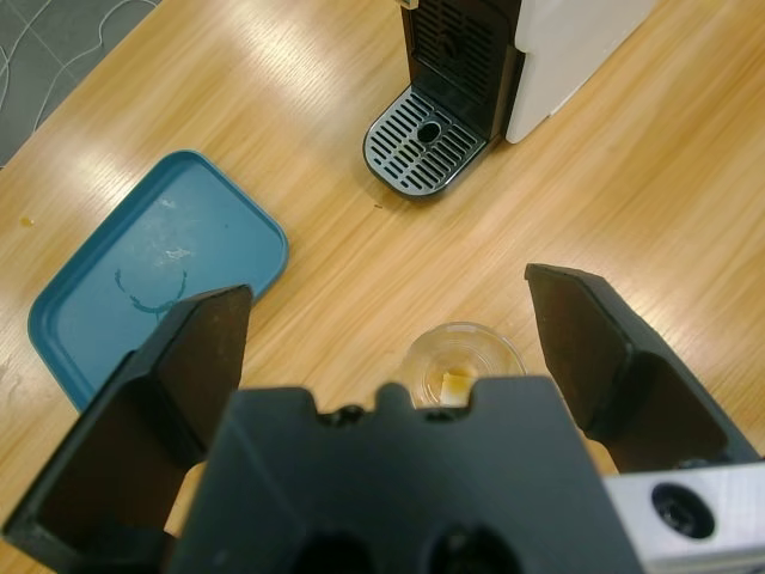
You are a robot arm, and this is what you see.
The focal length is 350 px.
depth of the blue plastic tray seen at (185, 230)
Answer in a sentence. The depth is 33.1 cm.
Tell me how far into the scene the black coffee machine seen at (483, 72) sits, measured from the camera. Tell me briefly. About 22.3 cm.
